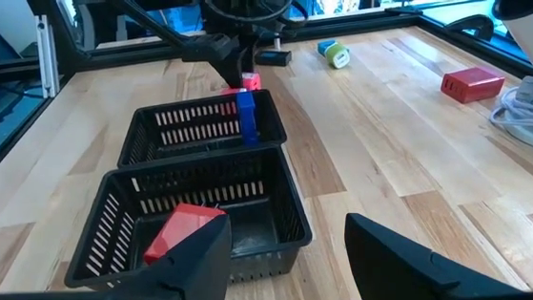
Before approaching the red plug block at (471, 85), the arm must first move 9.8 inches right and 0.9 inches up.
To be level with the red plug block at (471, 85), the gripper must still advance 12.0 inches.
